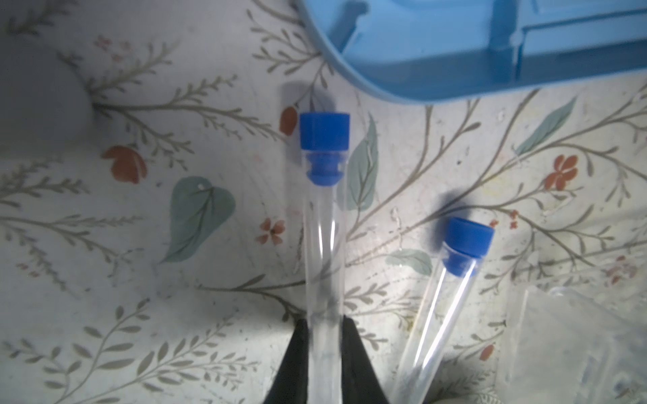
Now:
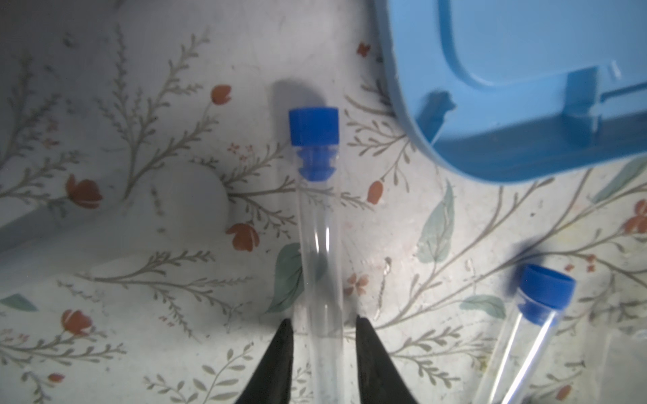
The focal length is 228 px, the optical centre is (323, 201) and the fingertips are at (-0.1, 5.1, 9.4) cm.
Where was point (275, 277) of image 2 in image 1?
[171, 219]
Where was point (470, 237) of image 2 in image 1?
[395, 183]
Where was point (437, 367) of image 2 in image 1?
[363, 328]
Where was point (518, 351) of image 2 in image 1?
[443, 309]
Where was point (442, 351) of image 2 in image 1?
[369, 311]
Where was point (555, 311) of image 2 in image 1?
[474, 260]
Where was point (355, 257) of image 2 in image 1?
[267, 198]
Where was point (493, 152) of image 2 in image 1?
[415, 79]
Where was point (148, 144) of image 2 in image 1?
out of view
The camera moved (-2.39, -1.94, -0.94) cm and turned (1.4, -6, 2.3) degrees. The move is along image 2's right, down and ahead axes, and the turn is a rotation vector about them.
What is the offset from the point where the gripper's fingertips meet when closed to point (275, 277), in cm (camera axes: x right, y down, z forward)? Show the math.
In image 1: (171, 219)
Lens distortion: small
With the camera's turn undone = (171, 219) rotated by (-1.4, 6, -2.3) degrees = (204, 229)
Shift in x = 204 - 275 = -71 px
Pixels from centre = 204 - 323 = -119 px
Depth = (focal length × move right - pixels from centre × move ahead) / shift = (228 × (-2.39) - (-119) × (-0.94)) / (-71) = (-544.92 - 111.86) / (-71) = -656.78 / (-71) = 9.3 cm
Right of the camera ≈ -2.0 cm
Down from the camera ≈ 2.9 cm
From the fingertips = (right, down, depth) - fingertips = (-2.0, 2.9, 9.3) - (-0.1, 5.1, 9.4) = (-1.9, -2.2, -0.1) cm
Between the fingers? no
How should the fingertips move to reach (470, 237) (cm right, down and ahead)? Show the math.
In image 1: (395, 183)
Lens distortion: small
With the camera's turn undone = (395, 183) rotated by (-1.4, 6, -2.3) degrees = (421, 185)
Shift in y = 185 - 237 = -52 px
Pixels from centre = 185 - 201 = -16 px
Depth = (focal length × move down - pixels from centre × move ahead) / shift = (228 × (-1.94) - (-16) × (-0.94)) / (-52) = (-442.32 - 15.04) / (-52) = -457.36 / (-52) = 8.8 cm
Right of the camera = (x - centre x) × depth / focal length = (470 - 323) × 8.8 / 228 = 5.7 cm
Down from the camera = (y - centre y) × depth / focal length = (237 - 201) × 8.8 / 228 = 1.4 cm
From the fingertips = (right, down, depth) - fingertips = (5.7, 1.4, 8.8) - (-0.1, 5.1, 9.4) = (5.8, -3.7, -0.6) cm
Between the fingers? no
